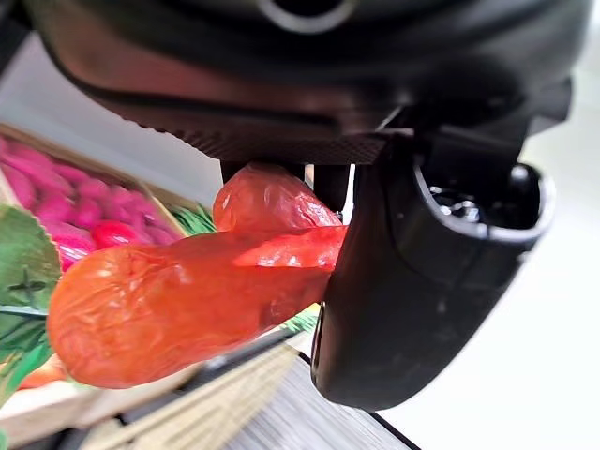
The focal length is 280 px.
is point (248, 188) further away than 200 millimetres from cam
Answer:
No
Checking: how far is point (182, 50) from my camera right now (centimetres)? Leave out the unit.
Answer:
4.6
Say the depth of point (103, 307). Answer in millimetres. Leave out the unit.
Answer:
70
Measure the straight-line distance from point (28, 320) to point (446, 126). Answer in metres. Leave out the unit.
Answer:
0.137
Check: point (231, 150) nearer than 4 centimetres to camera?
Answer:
No
